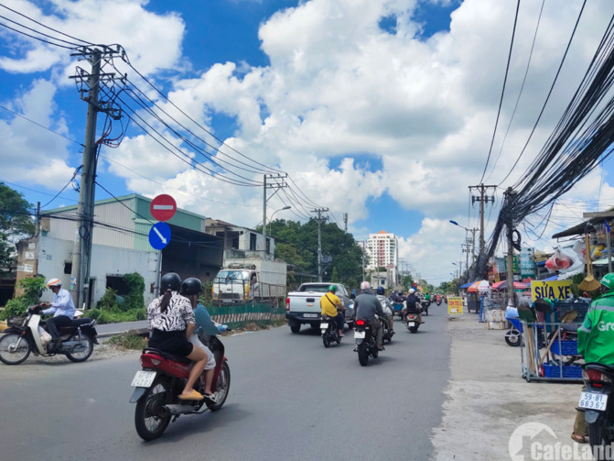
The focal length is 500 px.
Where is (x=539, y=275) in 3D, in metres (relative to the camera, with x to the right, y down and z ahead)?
(13.25, 2.56, 28.44)

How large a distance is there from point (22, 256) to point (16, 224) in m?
10.9

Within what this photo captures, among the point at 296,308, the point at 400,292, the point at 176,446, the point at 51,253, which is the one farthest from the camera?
the point at 400,292

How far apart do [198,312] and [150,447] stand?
1.48 m

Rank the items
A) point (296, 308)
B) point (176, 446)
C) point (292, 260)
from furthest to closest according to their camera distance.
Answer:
point (292, 260)
point (296, 308)
point (176, 446)

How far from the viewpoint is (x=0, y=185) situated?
30.1m

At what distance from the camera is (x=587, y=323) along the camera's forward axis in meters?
4.82

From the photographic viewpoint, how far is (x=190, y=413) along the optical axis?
5501mm

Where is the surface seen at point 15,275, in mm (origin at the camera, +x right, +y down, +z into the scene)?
(-14118, 2171, 24233)

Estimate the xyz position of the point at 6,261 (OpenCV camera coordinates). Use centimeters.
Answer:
(-1381, 143, 2306)

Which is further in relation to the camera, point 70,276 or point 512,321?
point 70,276

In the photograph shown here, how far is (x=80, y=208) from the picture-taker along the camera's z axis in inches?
732

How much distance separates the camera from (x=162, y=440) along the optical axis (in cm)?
493

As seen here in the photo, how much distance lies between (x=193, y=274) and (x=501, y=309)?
91.8 feet

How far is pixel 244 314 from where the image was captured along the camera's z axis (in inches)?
761

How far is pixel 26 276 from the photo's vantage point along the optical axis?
2091cm

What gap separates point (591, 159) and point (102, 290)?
22661 mm

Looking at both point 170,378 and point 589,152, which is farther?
point 589,152

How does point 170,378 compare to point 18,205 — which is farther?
point 18,205

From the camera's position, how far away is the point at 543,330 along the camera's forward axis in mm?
8109

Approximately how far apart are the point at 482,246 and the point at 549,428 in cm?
3558

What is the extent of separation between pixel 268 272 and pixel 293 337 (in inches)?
852

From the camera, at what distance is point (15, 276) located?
79.6 ft
